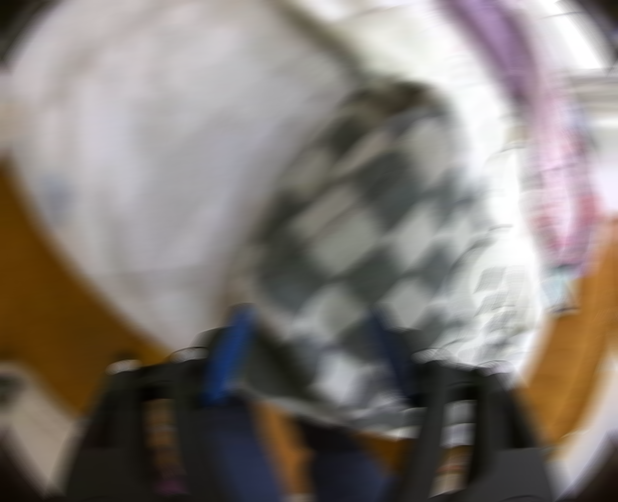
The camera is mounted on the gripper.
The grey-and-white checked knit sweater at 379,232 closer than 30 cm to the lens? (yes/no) yes
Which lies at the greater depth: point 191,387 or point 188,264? point 188,264
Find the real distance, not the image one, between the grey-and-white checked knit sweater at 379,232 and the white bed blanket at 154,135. approx. 20.4 cm
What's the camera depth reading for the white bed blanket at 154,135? approx. 15.8 cm
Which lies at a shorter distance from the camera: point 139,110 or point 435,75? point 139,110
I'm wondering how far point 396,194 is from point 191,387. approx. 17.1 cm
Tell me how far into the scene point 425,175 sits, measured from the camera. approx. 17.0 cm
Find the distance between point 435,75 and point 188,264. approx. 39.7 cm
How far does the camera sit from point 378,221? approx. 16.6 cm
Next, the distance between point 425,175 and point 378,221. approx. 6.1 cm
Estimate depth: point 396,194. approx. 16.6 cm
